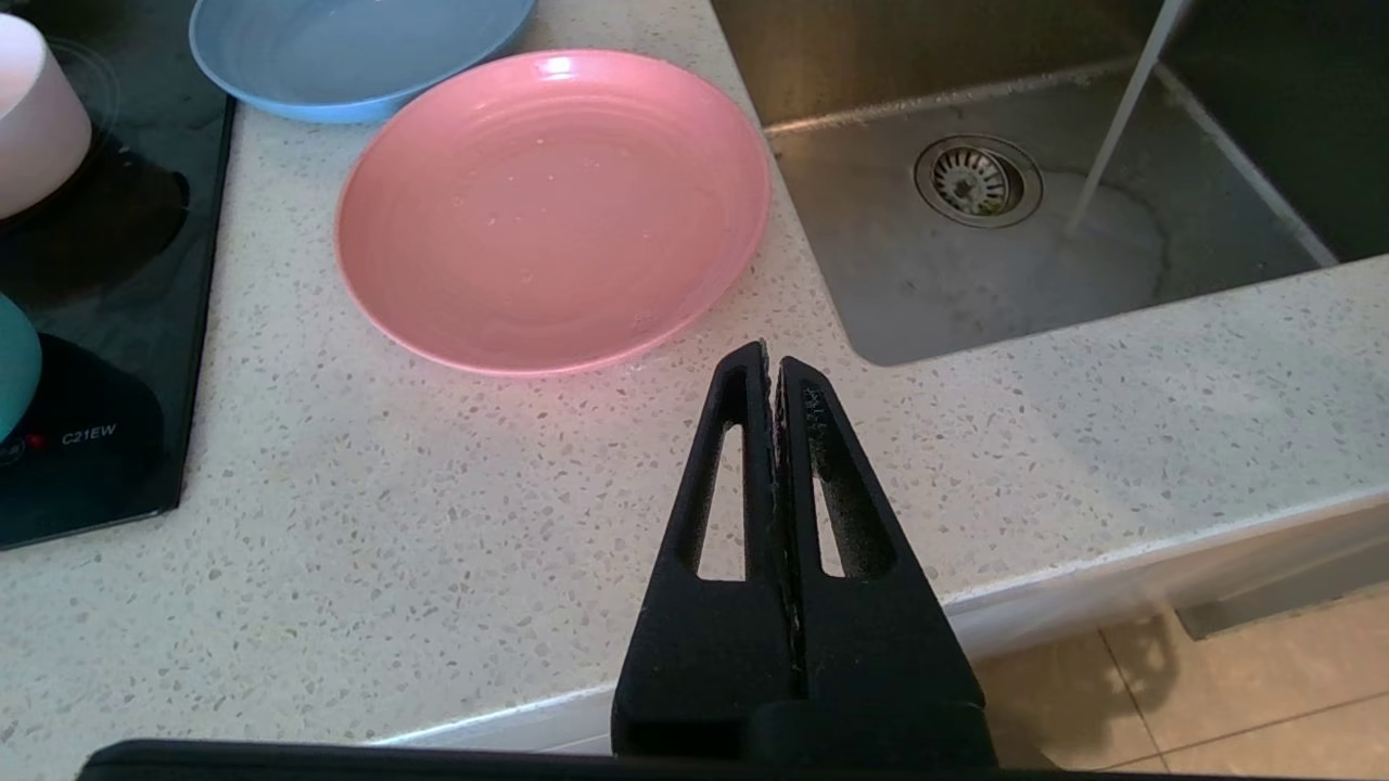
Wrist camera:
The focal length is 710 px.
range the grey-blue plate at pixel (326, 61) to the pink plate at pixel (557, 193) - 20.1 cm
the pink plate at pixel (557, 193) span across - 20.5 cm
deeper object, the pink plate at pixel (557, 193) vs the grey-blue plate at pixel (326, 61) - The grey-blue plate
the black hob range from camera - 36.7 cm
